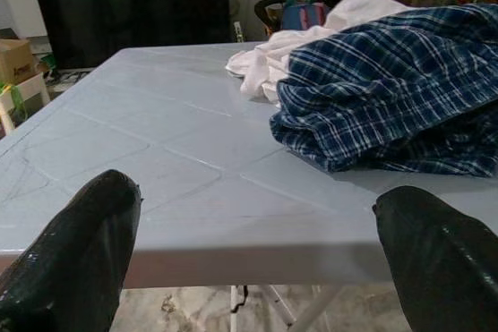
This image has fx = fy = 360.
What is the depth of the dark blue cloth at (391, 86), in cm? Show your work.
Physical size ≈ 13.4 cm
Opposite edges: (391, 16), (391, 169)
Apparent size = 169 - 16 = 153 px
Depth = focal length · physical size / apparent size = 360 · 13.4 / 153 = 31.5 cm
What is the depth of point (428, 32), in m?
0.30
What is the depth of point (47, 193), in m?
0.32
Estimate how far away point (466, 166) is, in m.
0.31
